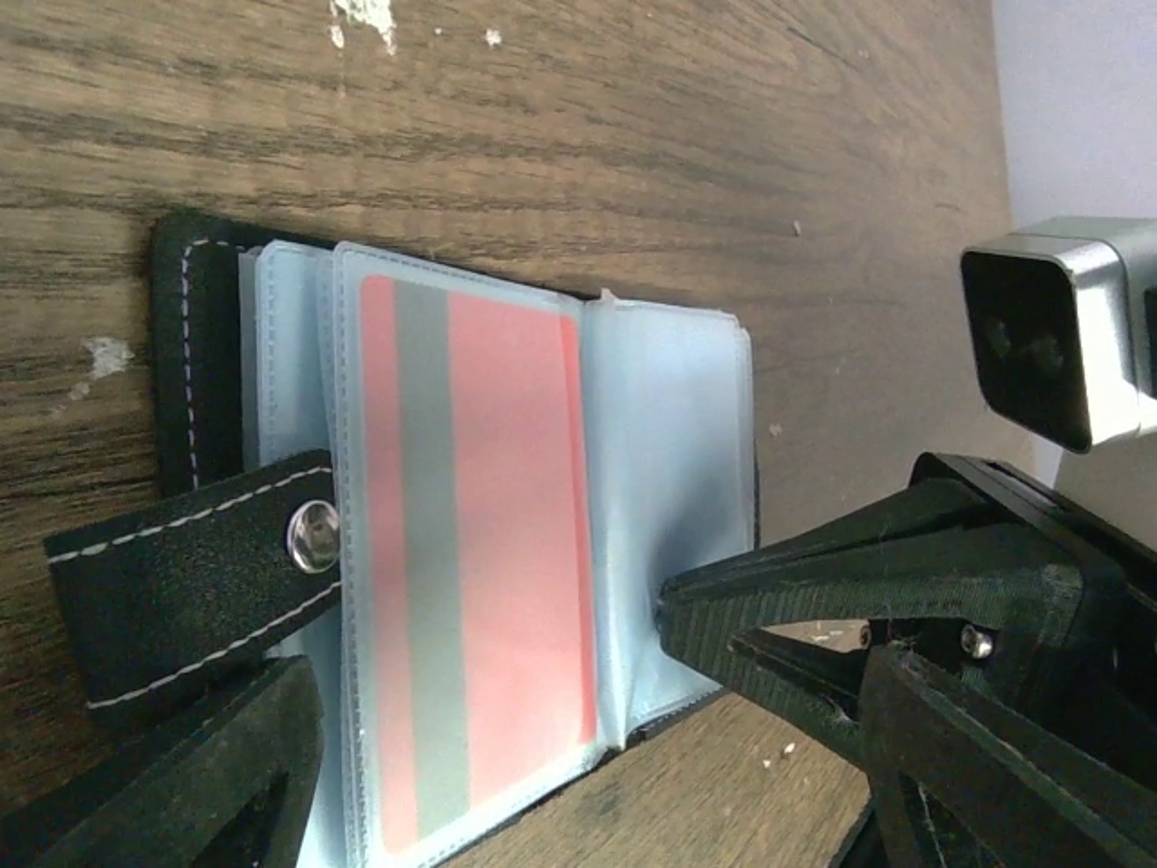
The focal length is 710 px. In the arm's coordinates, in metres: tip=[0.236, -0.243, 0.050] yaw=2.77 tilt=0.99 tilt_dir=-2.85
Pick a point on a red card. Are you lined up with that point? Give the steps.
Red card: pixel (516, 561)
Spot straight below the gripper: (453, 670)
Gap right in the image ≈ 0.014 m
Gap up in the image ≈ 0.016 m
Image right, in the arm's axes = (cos(yaw), sin(yaw)) = (cos(2.77), sin(2.77)) = (-0.932, 0.363)
Image up, in the arm's axes = (-sin(yaw), cos(yaw)) = (-0.363, -0.932)
Move = gap right · image right + gap up · image up = 0.014 · (-0.932, 0.363) + 0.016 · (-0.363, -0.932) = (-0.019, -0.010) m
New position = tip + move = (0.236, -0.243) + (-0.019, -0.010) = (0.217, -0.253) m
Length of the move = √((-0.019)² + (-0.010)²) = 0.021 m
Lined up (within 0.02 m)? 0.021 ≥ 0.02, so no
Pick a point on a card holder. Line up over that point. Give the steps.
Card holder: pixel (181, 364)
Spot straight below the gripper: (453, 670)
Gap right in the image ≈ -0.039 m
Gap up in the image ≈ 0.045 m
Image right, in the arm's axes = (cos(yaw), sin(yaw)) = (cos(2.77), sin(2.77)) = (-0.932, 0.363)
Image up, in the arm's axes = (-sin(yaw), cos(yaw)) = (-0.363, -0.932)
Move = gap right · image right + gap up · image up = -0.039 · (-0.932, 0.363) + 0.045 · (-0.363, -0.932) = (0.020, -0.056) m
New position = tip + move = (0.236, -0.243) + (0.020, -0.056) = (0.256, -0.299) m
Length of the move = √(0.020² + (-0.056)²) = 0.059 m
Lined up before the move (within 0.02 m)? 0.059 ≥ 0.02, so no
